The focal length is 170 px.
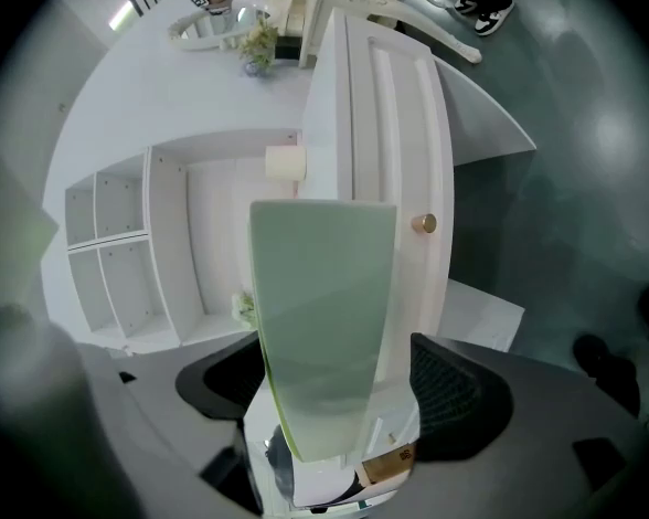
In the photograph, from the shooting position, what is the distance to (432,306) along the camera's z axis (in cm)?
20.8

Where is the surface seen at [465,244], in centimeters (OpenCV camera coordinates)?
(67.0, -6.9, 65.0)

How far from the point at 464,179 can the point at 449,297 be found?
1.821ft

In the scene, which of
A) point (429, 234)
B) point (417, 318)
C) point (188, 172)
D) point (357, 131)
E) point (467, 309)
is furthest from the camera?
point (188, 172)

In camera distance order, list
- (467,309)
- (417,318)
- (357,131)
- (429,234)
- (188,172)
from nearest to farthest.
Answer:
1. (357,131)
2. (429,234)
3. (417,318)
4. (467,309)
5. (188,172)

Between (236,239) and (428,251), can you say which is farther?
(236,239)

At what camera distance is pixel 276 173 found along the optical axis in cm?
37.4

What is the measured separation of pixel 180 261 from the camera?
565 mm

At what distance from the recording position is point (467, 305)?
20.11 inches

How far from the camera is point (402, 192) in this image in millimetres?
163

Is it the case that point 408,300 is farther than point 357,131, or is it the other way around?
point 408,300

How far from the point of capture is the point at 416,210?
0.173 metres

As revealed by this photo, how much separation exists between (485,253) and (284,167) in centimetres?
84.0

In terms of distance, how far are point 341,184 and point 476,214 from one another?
31.39 inches

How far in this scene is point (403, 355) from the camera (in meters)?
0.218

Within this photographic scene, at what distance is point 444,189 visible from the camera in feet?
0.574

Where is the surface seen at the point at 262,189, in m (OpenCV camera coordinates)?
(-0.267, -0.296, 0.663)

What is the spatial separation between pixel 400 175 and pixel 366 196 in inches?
1.89

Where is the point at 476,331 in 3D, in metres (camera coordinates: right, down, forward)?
(0.455, 0.223, 0.373)

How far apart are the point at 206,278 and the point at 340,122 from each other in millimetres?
822

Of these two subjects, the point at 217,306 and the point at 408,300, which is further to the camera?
the point at 217,306

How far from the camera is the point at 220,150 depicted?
513 millimetres

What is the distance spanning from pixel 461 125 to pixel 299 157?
52.6 centimetres
